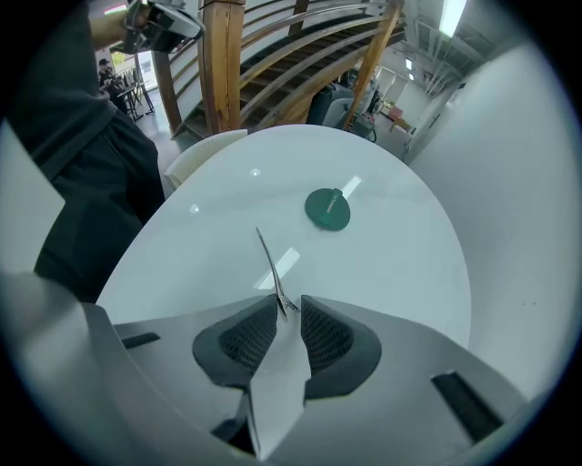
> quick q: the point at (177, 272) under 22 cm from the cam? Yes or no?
yes
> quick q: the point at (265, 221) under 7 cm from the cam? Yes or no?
no
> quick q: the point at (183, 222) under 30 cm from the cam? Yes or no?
yes
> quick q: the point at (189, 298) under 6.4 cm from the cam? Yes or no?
no
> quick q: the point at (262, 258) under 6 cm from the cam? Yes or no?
no
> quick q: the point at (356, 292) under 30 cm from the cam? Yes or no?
yes
